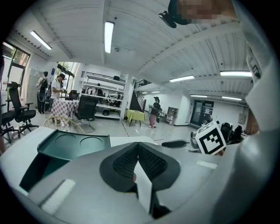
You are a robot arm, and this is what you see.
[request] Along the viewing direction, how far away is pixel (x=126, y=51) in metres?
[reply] It's about 2.01 meters away.
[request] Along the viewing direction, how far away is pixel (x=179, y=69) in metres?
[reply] It's about 2.37 meters away.
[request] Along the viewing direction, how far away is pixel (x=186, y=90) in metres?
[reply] It's about 4.42 meters away.
